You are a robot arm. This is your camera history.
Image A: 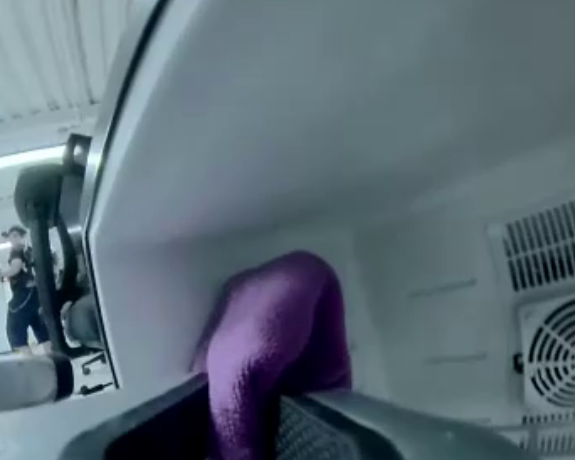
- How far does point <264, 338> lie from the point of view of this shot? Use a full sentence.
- From where the picture was taken, point <264, 338> is about 8.6 centimeters away.
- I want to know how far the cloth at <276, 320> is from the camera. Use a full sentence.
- The depth of the cloth at <276, 320> is 9.1 centimeters.
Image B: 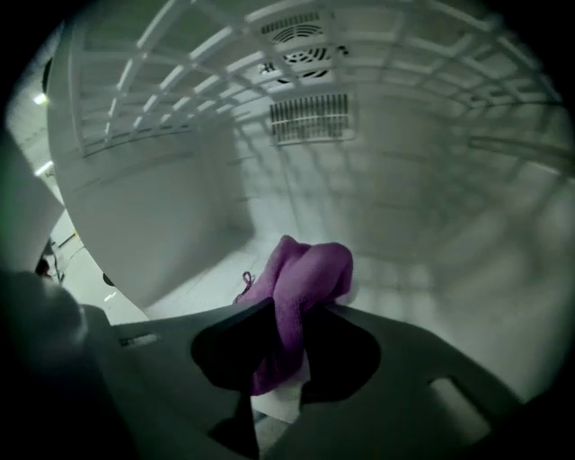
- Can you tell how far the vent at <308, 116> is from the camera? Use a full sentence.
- Measured from the camera, the vent at <308, 116> is 12.4 centimeters away.
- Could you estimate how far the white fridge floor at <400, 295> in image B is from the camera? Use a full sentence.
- Seen from the camera, the white fridge floor at <400, 295> in image B lies at a depth of 13.5 centimeters.
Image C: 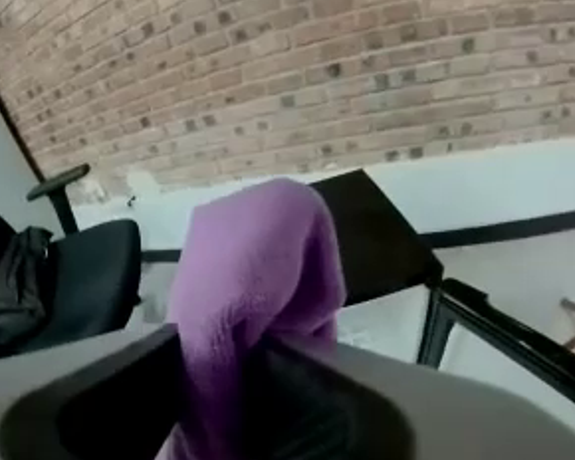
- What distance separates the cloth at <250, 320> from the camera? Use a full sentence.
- In camera coordinates, the cloth at <250, 320> has a depth of 9.1 centimeters.
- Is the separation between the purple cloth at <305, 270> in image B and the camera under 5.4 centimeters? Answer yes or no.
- No.
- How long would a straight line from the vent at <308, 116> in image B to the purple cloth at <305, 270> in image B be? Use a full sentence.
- The vent at <308, 116> in image B and the purple cloth at <305, 270> in image B sit about 16.0 centimeters from each other.
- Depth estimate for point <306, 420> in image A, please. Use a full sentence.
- From where the picture was taken, point <306, 420> in image A is about 6.8 centimeters away.
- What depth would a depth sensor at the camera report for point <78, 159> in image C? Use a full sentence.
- In camera coordinates, point <78, 159> in image C has a depth of 110.0 centimeters.
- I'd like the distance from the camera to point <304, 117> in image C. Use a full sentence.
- From the lens, point <304, 117> in image C is about 88.5 centimeters away.
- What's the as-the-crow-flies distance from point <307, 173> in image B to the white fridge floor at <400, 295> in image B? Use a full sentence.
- The direct distance between point <307, 173> in image B and the white fridge floor at <400, 295> in image B works out to 19.8 centimeters.
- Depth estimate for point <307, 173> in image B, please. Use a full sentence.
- Along the camera's viewing axis, point <307, 173> in image B is 16.3 centimeters out.
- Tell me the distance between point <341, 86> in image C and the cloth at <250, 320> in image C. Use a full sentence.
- The segment joining point <341, 86> in image C and the cloth at <250, 320> in image C has a length of 85.7 centimeters.
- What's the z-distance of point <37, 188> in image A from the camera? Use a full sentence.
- As far as I can tell, point <37, 188> in image A is 31.1 centimeters from the camera.
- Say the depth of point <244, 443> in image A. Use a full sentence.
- The camera is separated from point <244, 443> in image A by 7.4 centimeters.
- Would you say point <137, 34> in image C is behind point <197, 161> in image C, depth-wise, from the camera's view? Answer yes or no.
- No.
